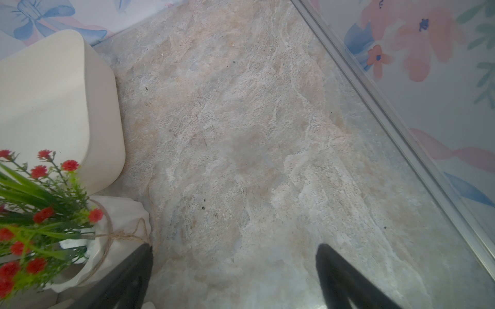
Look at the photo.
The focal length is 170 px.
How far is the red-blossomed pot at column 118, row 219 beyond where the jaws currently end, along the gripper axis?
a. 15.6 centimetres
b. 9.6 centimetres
b
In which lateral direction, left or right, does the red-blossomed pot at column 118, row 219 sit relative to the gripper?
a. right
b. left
b
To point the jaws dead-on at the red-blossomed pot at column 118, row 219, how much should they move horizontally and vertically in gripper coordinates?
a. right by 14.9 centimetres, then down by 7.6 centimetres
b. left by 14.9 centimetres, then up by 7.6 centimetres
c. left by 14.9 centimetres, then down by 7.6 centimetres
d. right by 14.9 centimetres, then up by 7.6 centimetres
c
